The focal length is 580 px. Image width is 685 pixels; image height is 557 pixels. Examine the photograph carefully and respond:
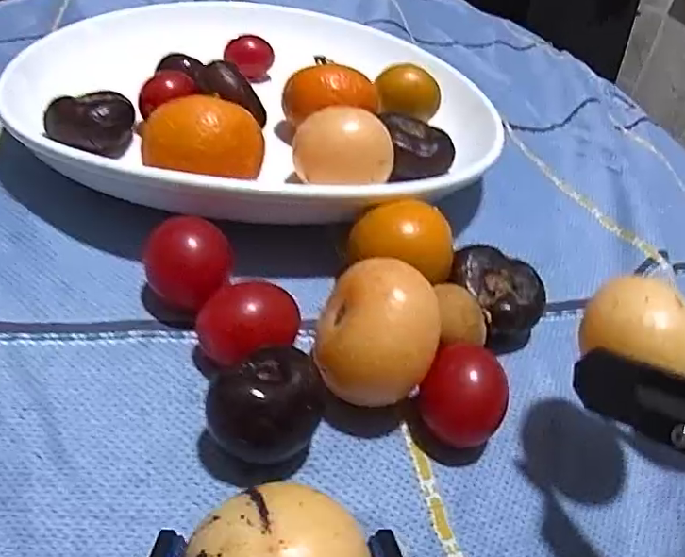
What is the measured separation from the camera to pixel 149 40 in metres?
0.340

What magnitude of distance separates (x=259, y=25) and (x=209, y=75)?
152mm

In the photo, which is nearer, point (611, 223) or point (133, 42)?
point (611, 223)

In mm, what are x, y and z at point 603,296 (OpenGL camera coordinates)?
(75, -2, -156)

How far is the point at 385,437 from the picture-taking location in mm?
172

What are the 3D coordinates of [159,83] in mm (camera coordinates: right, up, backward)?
(-82, 95, -255)

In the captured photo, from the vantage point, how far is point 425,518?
0.154 m

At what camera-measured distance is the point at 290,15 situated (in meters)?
0.380

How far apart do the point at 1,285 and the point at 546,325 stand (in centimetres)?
21.3

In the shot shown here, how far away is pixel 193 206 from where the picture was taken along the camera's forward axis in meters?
0.203

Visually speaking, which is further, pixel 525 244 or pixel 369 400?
pixel 525 244

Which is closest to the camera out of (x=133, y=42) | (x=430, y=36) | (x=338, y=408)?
(x=338, y=408)

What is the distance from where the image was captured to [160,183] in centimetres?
19.0

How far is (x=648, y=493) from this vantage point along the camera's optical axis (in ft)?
0.579

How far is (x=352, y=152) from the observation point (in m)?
0.225

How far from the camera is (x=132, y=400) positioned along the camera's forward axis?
0.533ft

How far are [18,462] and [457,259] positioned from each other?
16.5 cm

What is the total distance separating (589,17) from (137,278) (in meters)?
1.674

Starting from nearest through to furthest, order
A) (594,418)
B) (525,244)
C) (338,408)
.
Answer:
(338,408) → (594,418) → (525,244)

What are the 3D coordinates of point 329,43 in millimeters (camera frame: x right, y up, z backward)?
(-5, 162, -377)

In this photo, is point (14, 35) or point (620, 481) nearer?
point (620, 481)

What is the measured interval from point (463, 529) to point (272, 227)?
0.458 ft

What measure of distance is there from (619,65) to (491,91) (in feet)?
4.535
